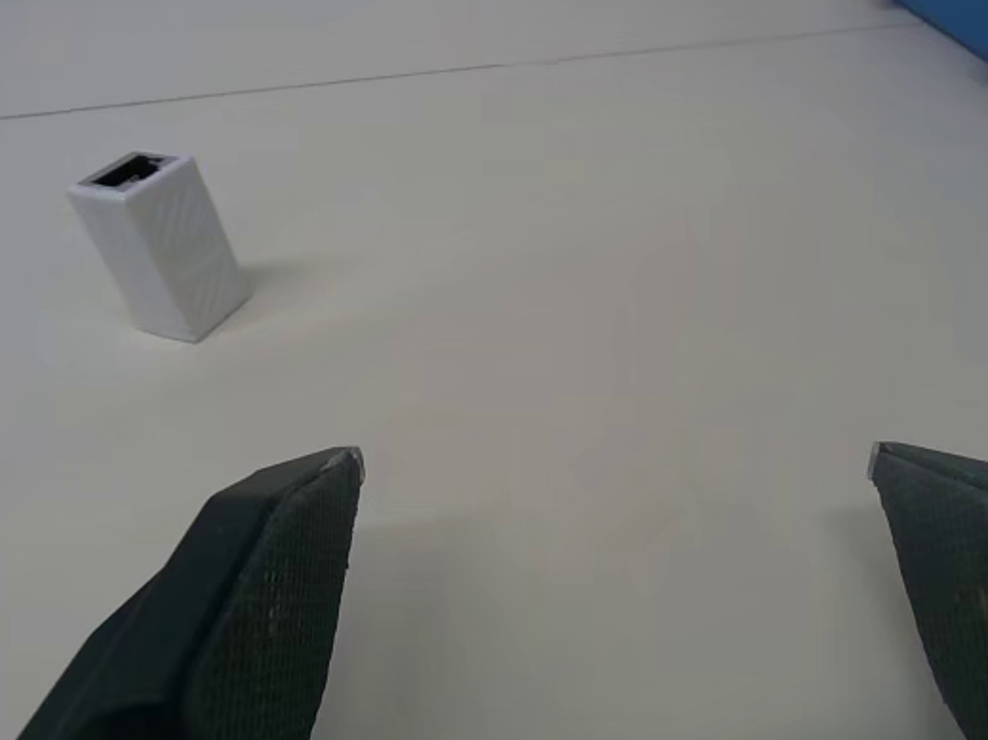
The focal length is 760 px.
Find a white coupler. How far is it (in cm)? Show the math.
Pixel: (158, 242)
Edge pixels: (120, 158), (210, 329)
Span in the image = sqrt((210 - 120)^2 + (329 - 158)^2) = 193 px
Actual span ≈ 3.8 cm
Depth = focal length * actual span / span in the image = 760 * 3.8 / 193 = 15.0 cm
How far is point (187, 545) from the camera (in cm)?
6.9
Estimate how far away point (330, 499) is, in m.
0.088
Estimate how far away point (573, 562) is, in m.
0.115
